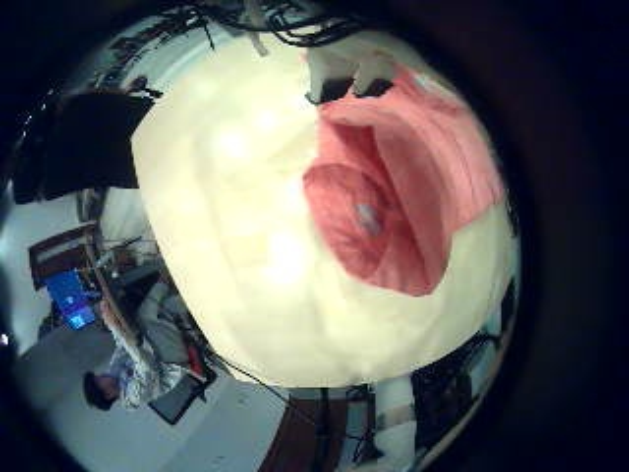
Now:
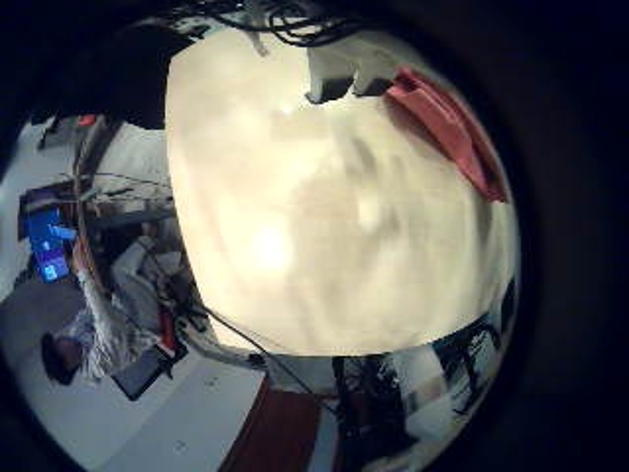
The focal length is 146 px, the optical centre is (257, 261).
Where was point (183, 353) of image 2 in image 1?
[213, 377]
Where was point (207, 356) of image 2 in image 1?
hidden
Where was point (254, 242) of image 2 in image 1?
[241, 329]
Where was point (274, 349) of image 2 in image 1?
[273, 385]
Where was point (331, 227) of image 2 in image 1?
[288, 324]
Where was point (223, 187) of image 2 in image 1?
[211, 295]
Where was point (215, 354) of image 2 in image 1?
hidden
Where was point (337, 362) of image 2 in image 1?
[325, 391]
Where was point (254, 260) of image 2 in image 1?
[244, 339]
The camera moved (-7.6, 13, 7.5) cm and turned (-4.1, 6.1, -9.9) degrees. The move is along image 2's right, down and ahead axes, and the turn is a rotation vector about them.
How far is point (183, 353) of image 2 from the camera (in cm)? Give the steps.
Match in image 1: (213, 377)
Lens distortion: too large to triangulate
Estimated depth ≈ 99.2 cm
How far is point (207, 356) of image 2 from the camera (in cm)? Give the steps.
Match in image 1: hidden, so can't triangulate
Estimated depth ≈ 163.5 cm
